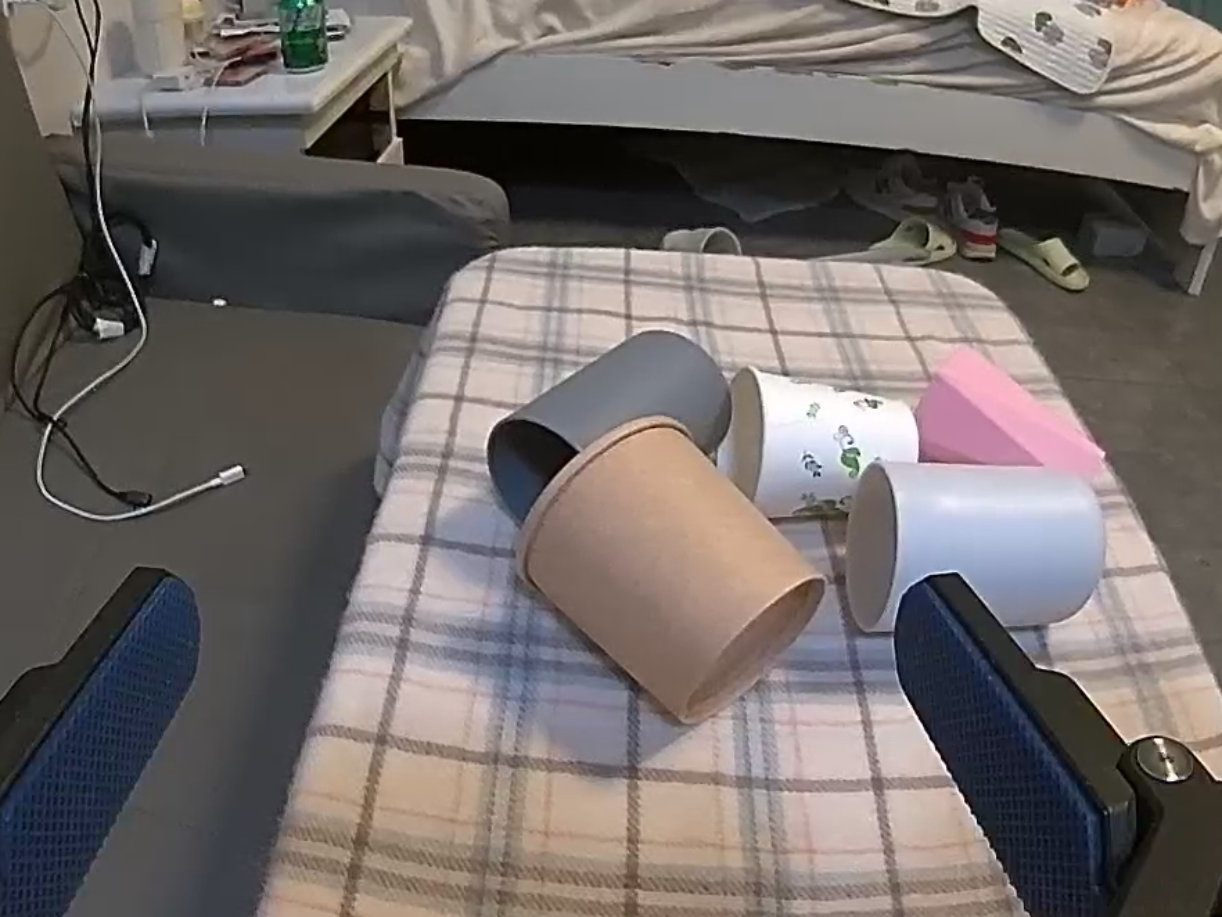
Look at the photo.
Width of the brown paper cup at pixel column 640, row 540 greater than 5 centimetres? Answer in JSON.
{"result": true}

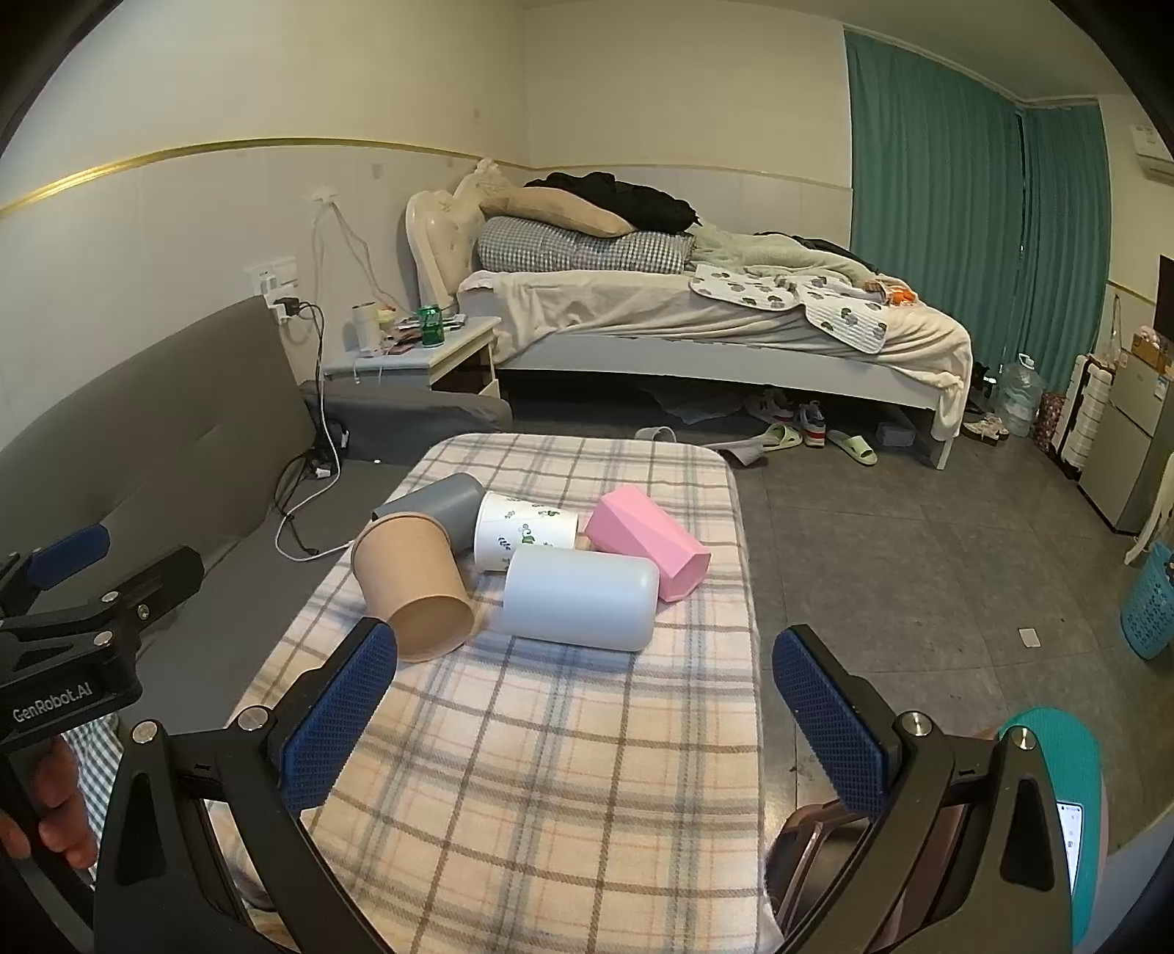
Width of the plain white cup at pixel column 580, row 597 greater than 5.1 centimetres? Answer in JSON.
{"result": true}

